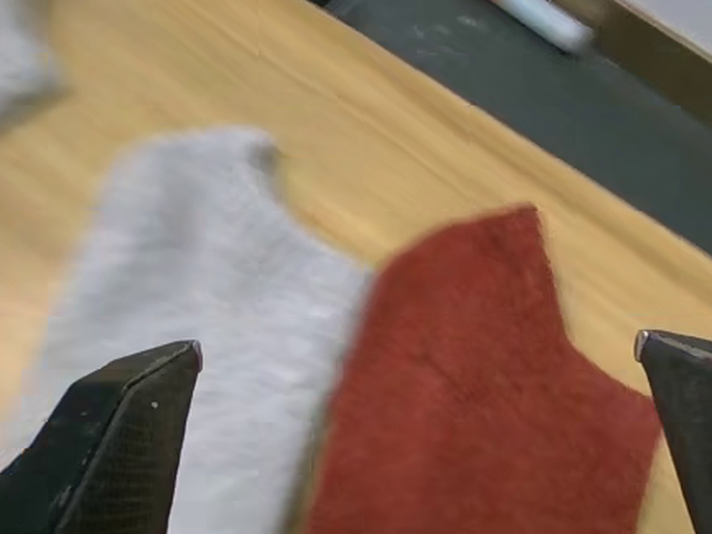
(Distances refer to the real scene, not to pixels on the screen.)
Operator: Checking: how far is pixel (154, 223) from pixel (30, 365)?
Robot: 5.0 centimetres
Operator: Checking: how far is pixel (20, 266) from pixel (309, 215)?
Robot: 8.3 centimetres
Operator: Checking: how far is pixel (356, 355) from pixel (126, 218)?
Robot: 7.8 centimetres
